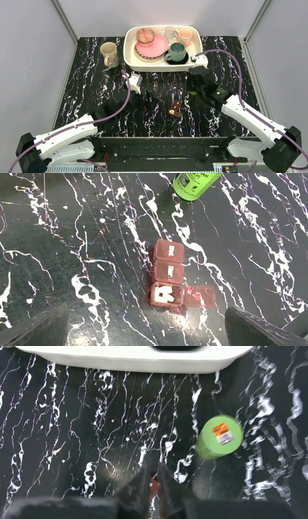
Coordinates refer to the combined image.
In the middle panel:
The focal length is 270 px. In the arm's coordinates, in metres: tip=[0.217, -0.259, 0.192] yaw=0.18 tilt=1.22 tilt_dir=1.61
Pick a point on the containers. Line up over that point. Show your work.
Containers: at (169, 270)
Going straight down, the gripper lands at: (88, 340)
Gap right in the picture ≈ 0.088 m
Gap up in the picture ≈ 0.090 m
Picture right, in the arm's axes = (cos(yaw), sin(yaw)) = (cos(0.18), sin(0.18)) = (0.984, 0.179)
Picture up, in the arm's axes = (-sin(yaw), cos(yaw)) = (-0.179, 0.984)
Move = gap right · picture right + gap up · picture up = 0.088 · (0.984, 0.179) + 0.090 · (-0.179, 0.984) = (0.070, 0.104) m
Target = tip + move = (0.217, -0.259) + (0.070, 0.104) = (0.287, -0.155) m
Distance to move = √(0.070² + 0.104²) = 0.125 m
Already lined up (within 0.02 m)? 0.125 ≥ 0.02, so no
